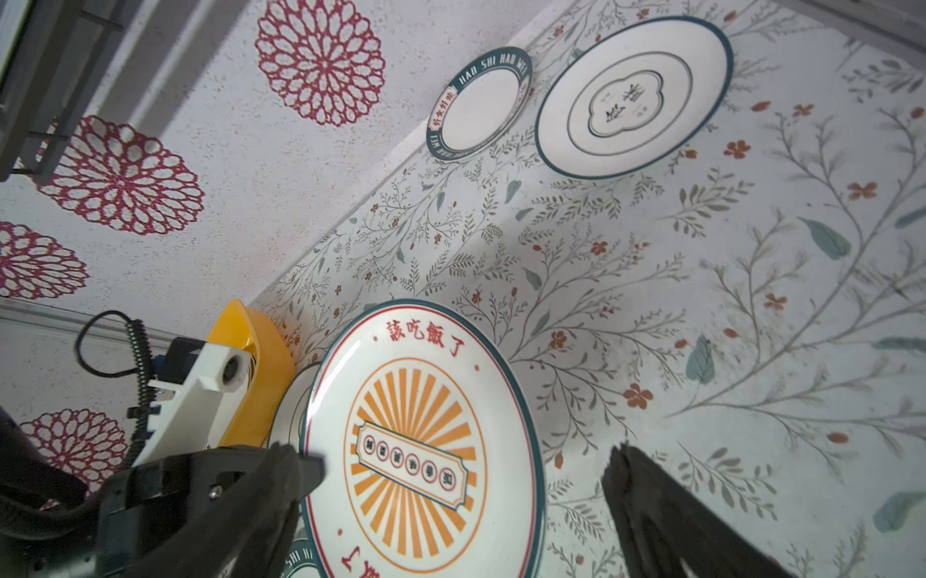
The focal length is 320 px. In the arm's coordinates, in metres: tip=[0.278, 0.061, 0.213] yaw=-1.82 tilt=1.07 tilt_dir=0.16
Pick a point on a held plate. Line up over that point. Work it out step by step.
Held plate: at (414, 448)
Going straight down, the gripper lands at: (545, 461)
Gap right in the image: about -0.085 m
Gap up in the image: about 0.006 m
Image right, in the arm's axes = (cos(yaw), sin(yaw)) = (cos(-1.82), sin(-1.82)) = (-0.247, -0.969)
Image up, in the arm's axes = (-sin(yaw), cos(yaw)) = (0.969, -0.247)
Move = gap right * image right + gap up * image up = -0.085 * (-0.247, -0.969) + 0.006 * (0.969, -0.247) = (0.027, 0.081) m
Goal = tip + move = (0.278, 0.061) + (0.027, 0.081) = (0.305, 0.142) m
Length of the move = sqrt(0.027^2 + 0.081^2) = 0.085 m
Already lined up (within 0.02 m)? 0.085 >= 0.02, so no
